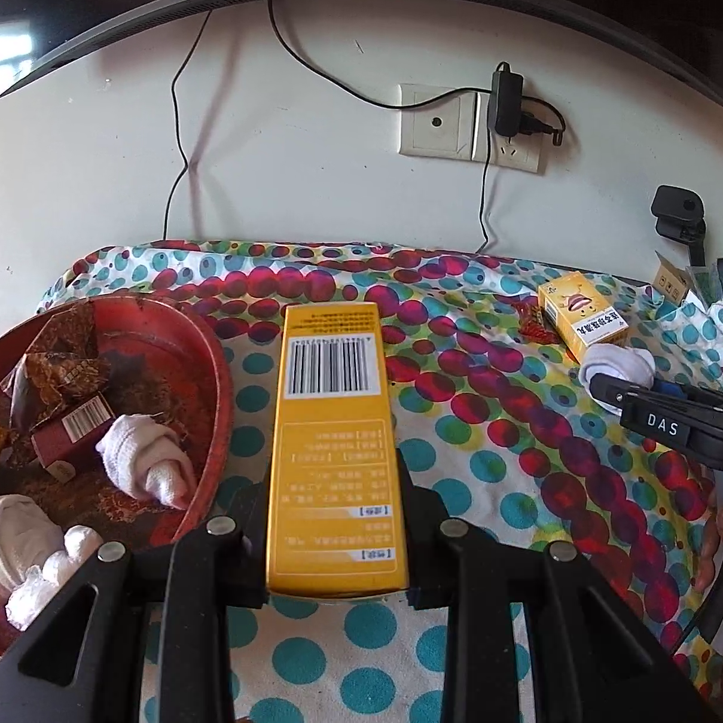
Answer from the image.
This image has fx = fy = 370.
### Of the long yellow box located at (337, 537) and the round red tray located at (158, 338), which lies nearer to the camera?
long yellow box

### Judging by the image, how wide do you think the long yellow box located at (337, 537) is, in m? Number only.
0.028

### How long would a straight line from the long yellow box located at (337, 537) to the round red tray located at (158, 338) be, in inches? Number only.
11.2

